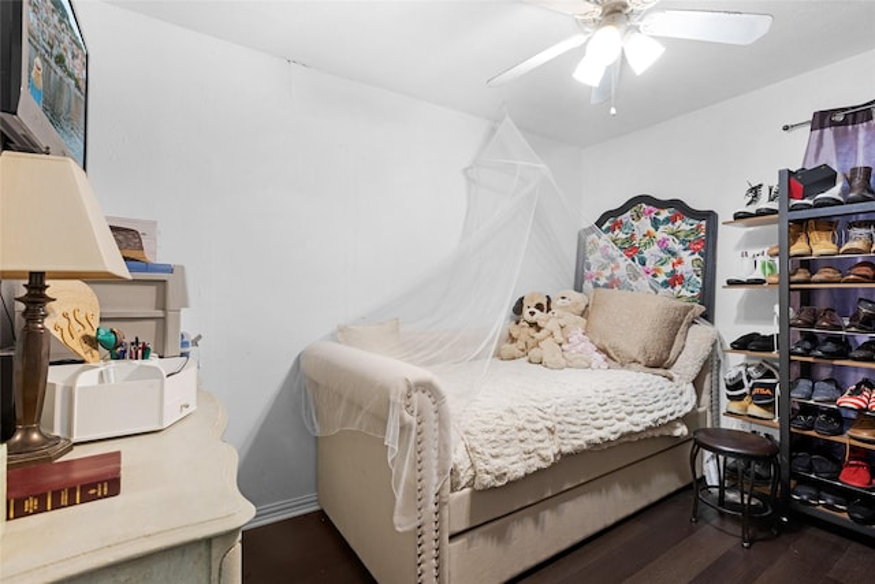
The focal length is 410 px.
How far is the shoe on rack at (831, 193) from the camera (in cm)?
202.9
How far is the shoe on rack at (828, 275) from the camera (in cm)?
206.7
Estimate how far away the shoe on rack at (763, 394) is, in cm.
231.1
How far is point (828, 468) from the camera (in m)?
2.043
